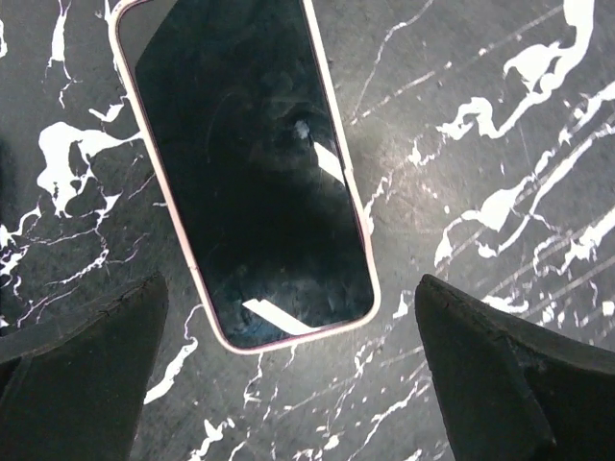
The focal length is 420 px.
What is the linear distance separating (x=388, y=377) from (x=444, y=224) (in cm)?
8.1

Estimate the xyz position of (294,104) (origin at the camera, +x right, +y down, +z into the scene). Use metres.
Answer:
(-0.005, -0.048, 0.159)

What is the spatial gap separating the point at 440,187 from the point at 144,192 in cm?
12.8

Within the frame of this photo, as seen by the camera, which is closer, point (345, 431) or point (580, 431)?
point (580, 431)

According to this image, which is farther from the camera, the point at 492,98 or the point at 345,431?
the point at 345,431

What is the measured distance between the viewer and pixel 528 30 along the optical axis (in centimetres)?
16.9

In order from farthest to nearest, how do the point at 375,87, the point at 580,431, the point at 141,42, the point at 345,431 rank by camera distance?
the point at 345,431 > the point at 375,87 > the point at 141,42 > the point at 580,431

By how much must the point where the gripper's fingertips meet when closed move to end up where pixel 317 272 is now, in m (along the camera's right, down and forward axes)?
(0.011, -0.001, 0.027)

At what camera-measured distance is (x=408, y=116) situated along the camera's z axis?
17.5 centimetres

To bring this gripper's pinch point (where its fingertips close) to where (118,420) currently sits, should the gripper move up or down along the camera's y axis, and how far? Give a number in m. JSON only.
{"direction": "down", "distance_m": 0.032}

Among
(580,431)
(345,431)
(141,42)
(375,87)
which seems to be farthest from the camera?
(345,431)

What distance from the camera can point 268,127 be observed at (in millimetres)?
160

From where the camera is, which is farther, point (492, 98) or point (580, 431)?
point (492, 98)

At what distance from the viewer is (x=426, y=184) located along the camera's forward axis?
18.3 cm

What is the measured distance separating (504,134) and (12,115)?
205mm

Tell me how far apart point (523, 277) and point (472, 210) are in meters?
0.043

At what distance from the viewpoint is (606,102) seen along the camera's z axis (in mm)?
178

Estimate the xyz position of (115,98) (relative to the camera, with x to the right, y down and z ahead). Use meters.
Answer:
(-0.078, -0.054, 0.166)

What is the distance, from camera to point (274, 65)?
0.155 meters

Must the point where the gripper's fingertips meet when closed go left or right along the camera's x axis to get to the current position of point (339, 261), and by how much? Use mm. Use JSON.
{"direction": "right", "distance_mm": 20}

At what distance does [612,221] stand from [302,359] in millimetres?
158

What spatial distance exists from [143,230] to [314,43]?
10.5cm

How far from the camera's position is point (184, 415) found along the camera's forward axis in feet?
0.678

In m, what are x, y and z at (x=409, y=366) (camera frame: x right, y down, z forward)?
(0.051, 0.067, 0.206)

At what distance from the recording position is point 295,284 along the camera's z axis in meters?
0.177

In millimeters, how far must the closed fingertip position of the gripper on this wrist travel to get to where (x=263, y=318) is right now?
38

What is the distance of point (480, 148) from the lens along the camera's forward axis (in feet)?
0.591
